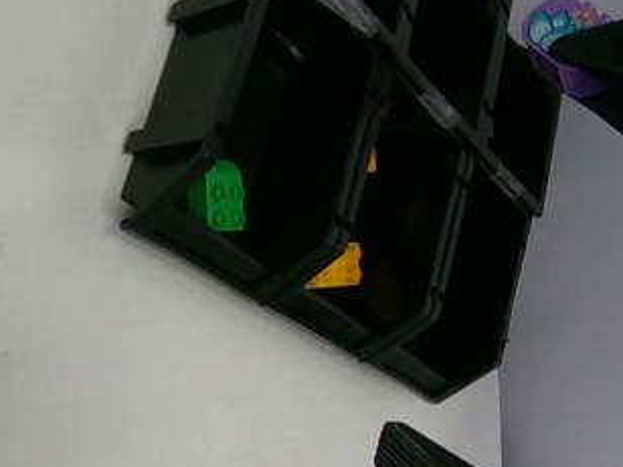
Operator: From the camera, how far is the spot at column 243, row 130? Use m. Reply in plain English.
Robot: It's roughly 0.550 metres from the lens.
Operator: Judging from the image, how far is the spot at column 342, row 239 from the spot at column 243, row 130? Use m. Reply in plain English.
Robot: roughly 0.108 metres
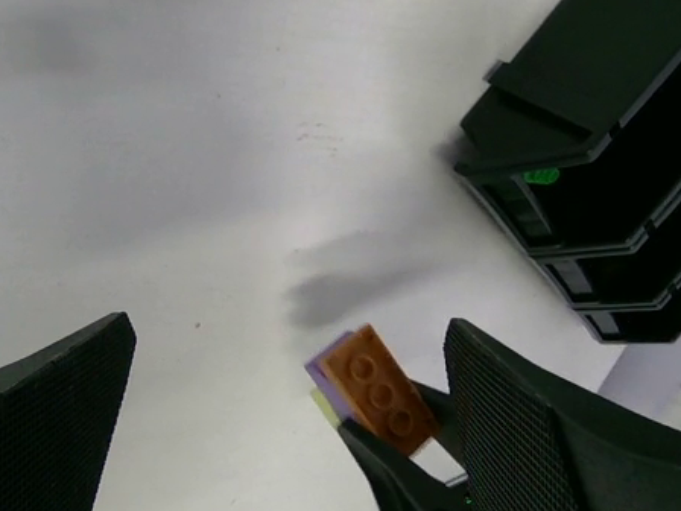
Operator: From the camera, how far is the spot at column 292, row 487? Use m. Reply in plain English.
Robot: It's roughly 0.457 metres from the lens.
Operator: Judging from the image, how far is the spot at column 189, row 435 from the spot at column 359, row 40? Use m. Reply in plain English.
Robot: roughly 0.241 metres
